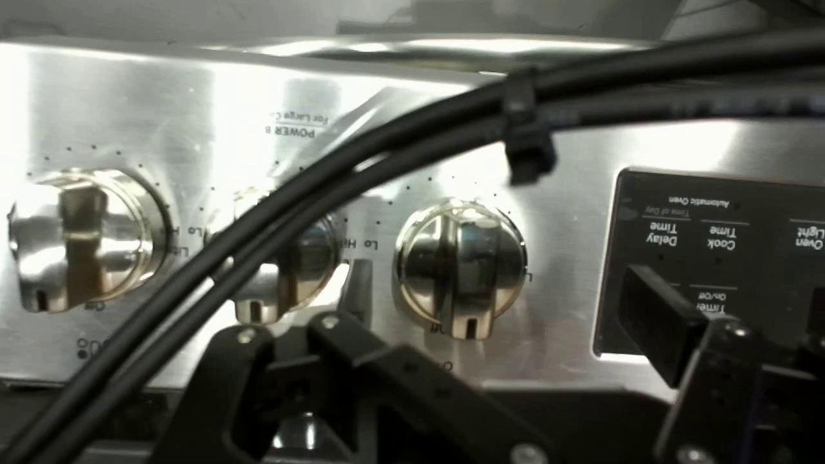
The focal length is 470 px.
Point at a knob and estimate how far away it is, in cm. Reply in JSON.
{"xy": [445, 270], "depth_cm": 17.2}
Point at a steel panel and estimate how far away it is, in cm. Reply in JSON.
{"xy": [561, 212], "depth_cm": 19.4}
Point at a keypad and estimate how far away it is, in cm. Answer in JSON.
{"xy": [683, 212], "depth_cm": 19.5}
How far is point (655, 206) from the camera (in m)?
0.194
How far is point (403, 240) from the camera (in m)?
0.186
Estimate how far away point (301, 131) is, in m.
0.185
